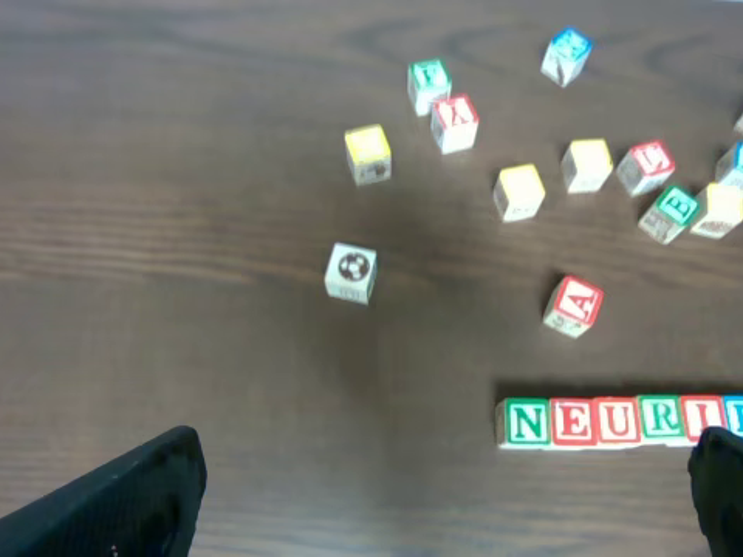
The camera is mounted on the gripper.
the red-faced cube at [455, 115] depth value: 16.2 inches
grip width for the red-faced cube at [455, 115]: 1.5 inches
